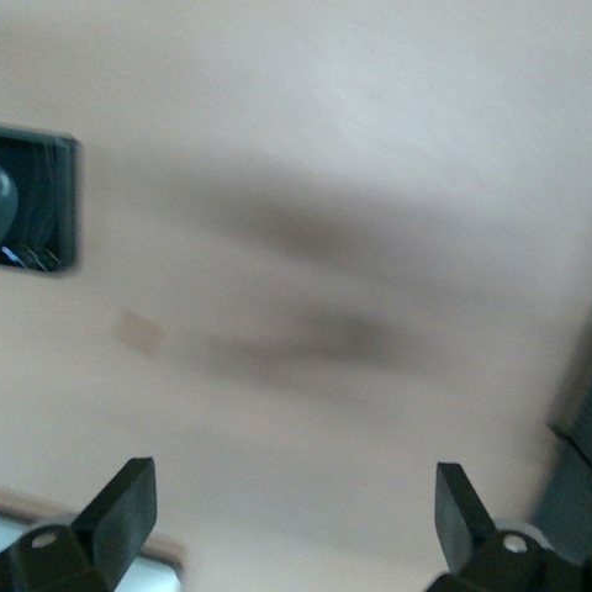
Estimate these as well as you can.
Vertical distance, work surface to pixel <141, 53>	0.0 cm
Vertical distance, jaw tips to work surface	14.9 cm
